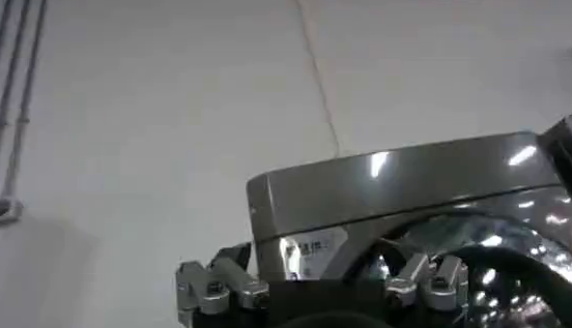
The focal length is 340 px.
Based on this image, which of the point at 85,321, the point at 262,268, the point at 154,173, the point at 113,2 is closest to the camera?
the point at 262,268

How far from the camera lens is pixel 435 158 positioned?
2.226 feet

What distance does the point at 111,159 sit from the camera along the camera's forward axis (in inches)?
57.03

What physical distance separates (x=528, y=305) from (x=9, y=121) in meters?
1.933

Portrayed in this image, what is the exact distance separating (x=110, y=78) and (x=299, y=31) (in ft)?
3.231

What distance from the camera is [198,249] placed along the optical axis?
1266 mm

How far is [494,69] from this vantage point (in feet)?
5.816

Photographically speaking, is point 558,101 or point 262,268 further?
point 558,101

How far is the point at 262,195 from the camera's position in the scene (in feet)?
2.186

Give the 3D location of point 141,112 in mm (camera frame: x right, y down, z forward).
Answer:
(-648, -232, 1574)

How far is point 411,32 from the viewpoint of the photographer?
6.231ft

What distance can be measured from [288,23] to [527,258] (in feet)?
5.546

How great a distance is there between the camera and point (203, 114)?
1.576 meters

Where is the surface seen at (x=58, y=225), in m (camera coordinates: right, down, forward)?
(-0.846, 0.229, 1.306)

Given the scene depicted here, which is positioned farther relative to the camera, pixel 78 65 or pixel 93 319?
pixel 78 65

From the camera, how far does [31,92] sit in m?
1.617

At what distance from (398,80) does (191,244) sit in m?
1.250

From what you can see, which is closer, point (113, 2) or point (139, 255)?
point (139, 255)

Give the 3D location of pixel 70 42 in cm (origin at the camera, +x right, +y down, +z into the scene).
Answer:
(-108.3, -61.1, 178.5)

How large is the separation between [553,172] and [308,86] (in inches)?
45.80

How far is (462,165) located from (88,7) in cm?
208.4

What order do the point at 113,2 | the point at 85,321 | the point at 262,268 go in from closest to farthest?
the point at 262,268 < the point at 85,321 < the point at 113,2

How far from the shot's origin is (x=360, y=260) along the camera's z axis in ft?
1.967
